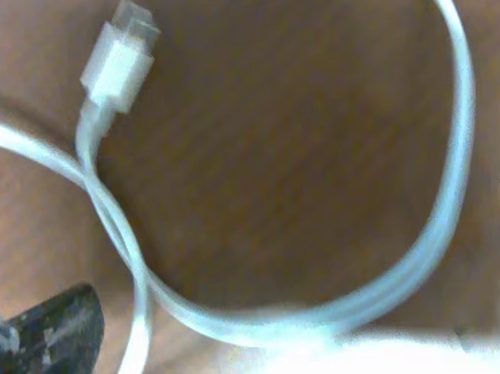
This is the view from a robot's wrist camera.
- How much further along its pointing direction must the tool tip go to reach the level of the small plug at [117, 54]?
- That'd be 4 centimetres.
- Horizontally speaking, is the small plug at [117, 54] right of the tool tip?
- no
